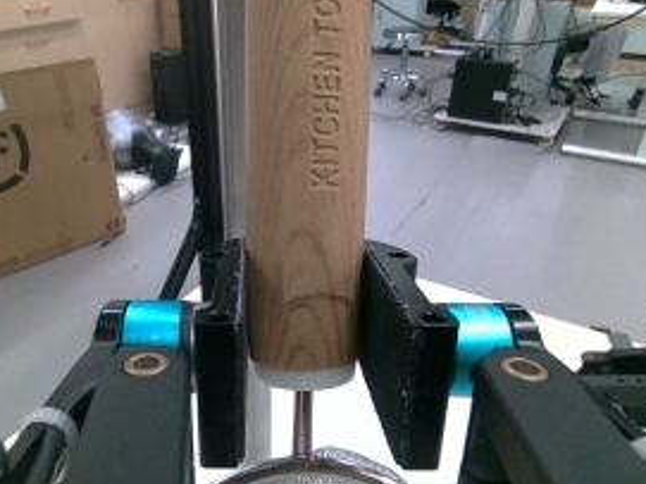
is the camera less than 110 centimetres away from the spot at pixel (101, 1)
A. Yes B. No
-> B
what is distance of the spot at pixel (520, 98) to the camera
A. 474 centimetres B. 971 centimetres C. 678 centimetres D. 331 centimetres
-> D
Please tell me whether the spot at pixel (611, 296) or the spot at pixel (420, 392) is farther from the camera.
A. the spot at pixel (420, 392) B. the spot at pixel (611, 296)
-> B
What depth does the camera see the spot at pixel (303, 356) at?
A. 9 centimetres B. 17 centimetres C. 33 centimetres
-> A
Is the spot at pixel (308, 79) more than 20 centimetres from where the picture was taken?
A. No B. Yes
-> A
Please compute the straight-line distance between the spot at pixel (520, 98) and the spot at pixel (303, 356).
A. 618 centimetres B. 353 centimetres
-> B
